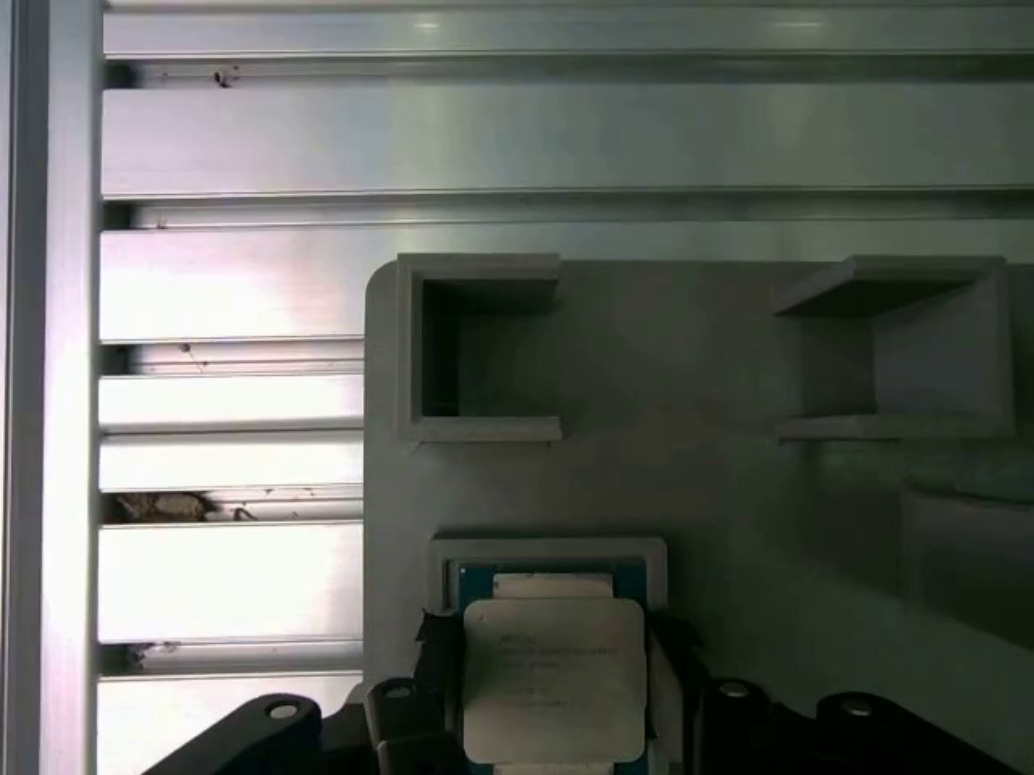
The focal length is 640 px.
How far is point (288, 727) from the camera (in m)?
0.10
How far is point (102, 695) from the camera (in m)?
0.17
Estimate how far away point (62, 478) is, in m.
0.17
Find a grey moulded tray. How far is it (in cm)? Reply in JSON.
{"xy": [907, 359], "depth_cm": 15.4}
